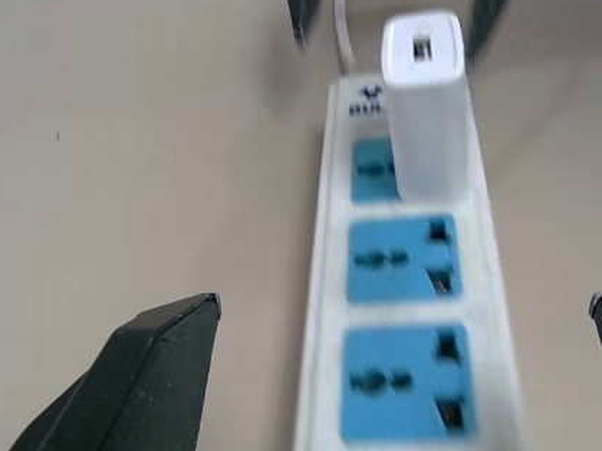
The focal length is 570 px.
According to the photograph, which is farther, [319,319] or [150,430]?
[319,319]

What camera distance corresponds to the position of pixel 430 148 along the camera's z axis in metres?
0.170

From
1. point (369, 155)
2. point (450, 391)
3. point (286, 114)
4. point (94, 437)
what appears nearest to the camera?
point (94, 437)

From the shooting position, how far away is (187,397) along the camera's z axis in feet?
0.283

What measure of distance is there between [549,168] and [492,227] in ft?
0.315

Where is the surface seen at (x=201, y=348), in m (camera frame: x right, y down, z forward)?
(-0.017, 0.021, 0.096)

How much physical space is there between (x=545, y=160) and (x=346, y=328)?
147 millimetres

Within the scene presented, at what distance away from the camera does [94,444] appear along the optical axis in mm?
61

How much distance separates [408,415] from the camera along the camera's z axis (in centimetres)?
13.3

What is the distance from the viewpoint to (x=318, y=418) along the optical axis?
139 millimetres

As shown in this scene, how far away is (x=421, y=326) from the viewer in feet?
0.490

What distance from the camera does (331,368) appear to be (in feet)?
0.487

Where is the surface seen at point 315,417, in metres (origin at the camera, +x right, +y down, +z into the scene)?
(0.004, 0.048, 0.140)

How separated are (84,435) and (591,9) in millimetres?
349

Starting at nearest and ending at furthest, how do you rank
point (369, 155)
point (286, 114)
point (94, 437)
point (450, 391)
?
point (94, 437) < point (450, 391) < point (369, 155) < point (286, 114)

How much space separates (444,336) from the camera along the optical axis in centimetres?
14.8

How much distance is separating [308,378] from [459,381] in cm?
3.9

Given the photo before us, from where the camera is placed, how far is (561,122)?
0.263 meters

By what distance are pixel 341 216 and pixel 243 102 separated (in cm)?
15.1

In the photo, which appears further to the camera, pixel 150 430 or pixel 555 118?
pixel 555 118

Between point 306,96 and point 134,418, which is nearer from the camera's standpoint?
point 134,418

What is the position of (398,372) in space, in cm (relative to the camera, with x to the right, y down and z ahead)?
(2.5, 3.8, 14.2)

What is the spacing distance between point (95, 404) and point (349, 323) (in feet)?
0.324
